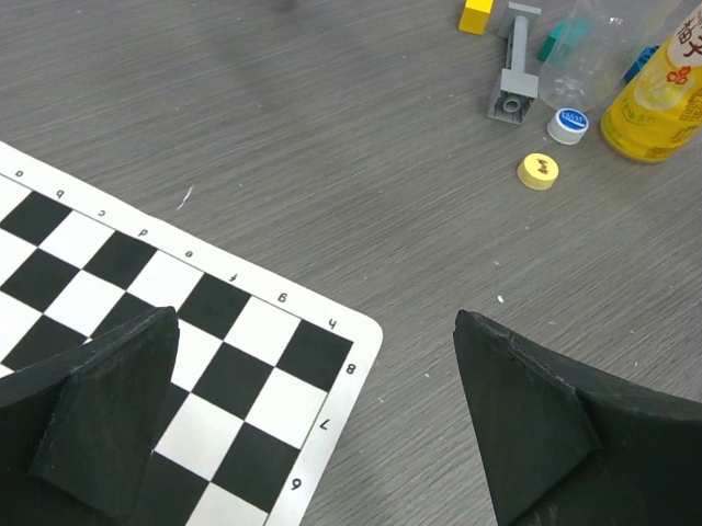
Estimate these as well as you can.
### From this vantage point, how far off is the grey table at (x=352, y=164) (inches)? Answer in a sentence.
The camera is separated from the grey table at (x=352, y=164) by 15.1 in.

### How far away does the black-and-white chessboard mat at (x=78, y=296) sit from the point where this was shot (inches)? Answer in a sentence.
In camera coordinates, the black-and-white chessboard mat at (x=78, y=296) has a depth of 11.7 in.

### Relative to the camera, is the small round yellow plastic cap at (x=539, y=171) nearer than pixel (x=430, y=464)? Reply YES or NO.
NO

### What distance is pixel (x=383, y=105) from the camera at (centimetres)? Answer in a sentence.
The camera sees pixel (x=383, y=105) at a depth of 42.2 cm.

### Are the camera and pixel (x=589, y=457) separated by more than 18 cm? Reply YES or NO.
NO

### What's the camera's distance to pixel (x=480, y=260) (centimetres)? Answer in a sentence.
The distance between the lens and pixel (x=480, y=260) is 35.2 cm.

